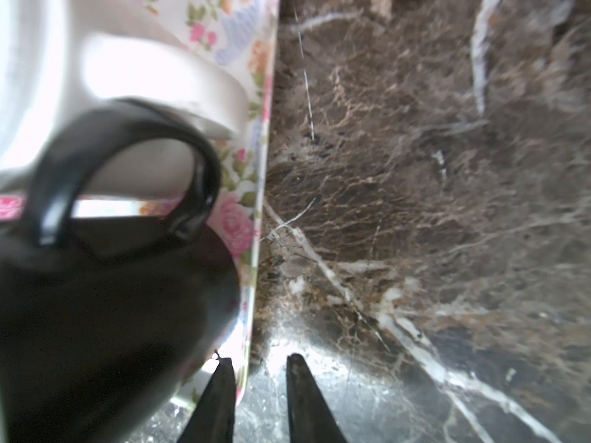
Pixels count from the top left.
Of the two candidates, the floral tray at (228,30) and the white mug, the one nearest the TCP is the white mug.
